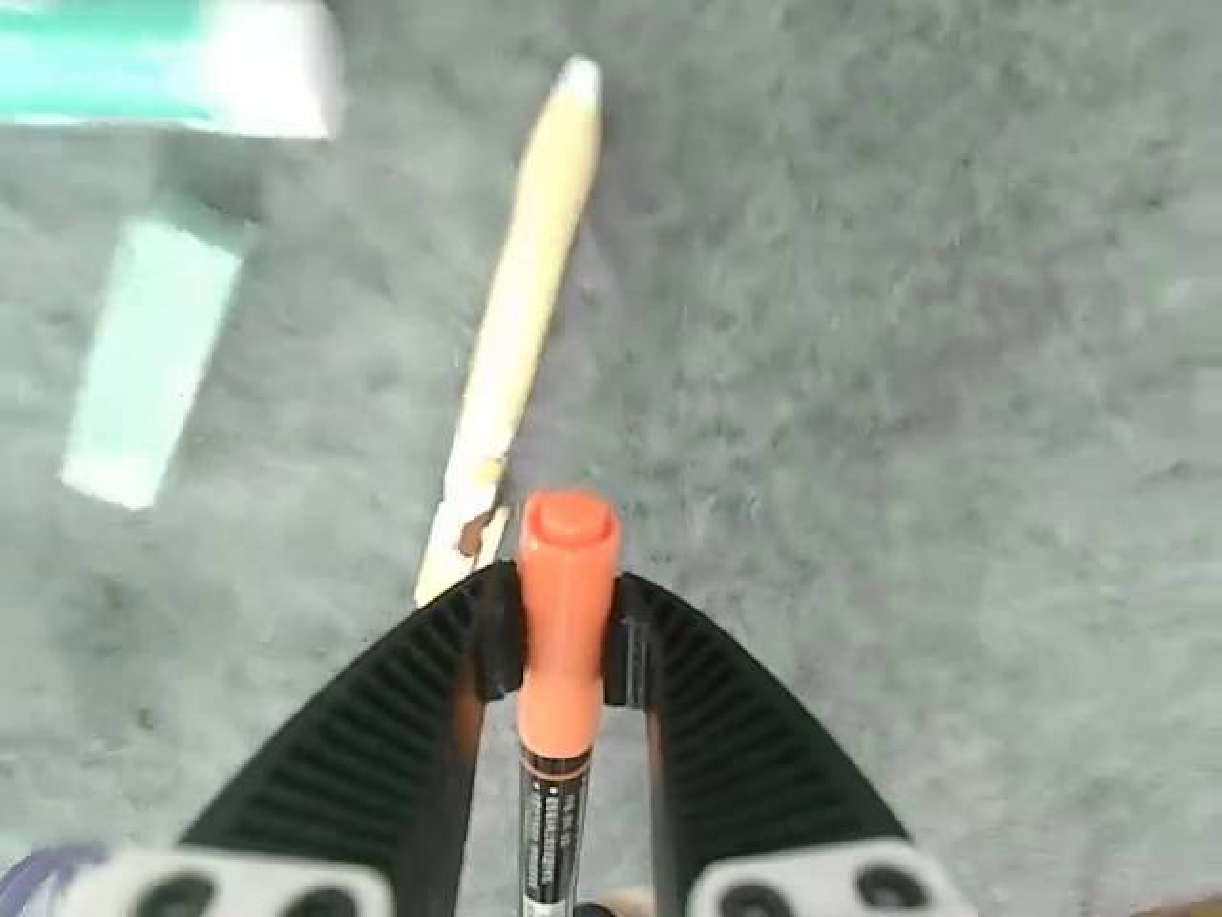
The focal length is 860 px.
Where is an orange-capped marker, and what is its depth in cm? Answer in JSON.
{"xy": [568, 574], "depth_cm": 11.8}
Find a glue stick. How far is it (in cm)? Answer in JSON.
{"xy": [172, 69], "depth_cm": 13.3}
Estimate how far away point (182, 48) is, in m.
0.132
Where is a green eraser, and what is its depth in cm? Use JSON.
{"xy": [153, 356], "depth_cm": 16.2}
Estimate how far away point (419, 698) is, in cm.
10.1
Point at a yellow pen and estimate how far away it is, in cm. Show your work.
Pixel: (522, 325)
Edge pixels: (480, 325), (545, 341)
Size in pixels = sqrt((545 - 480)**2 + (341 - 325)**2) = 67 px
Real size ~ 1.3 cm
Depth = focal length * real size / size in pixels = 860 * 1.3 / 67 = 16.7 cm
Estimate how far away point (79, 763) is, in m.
0.235
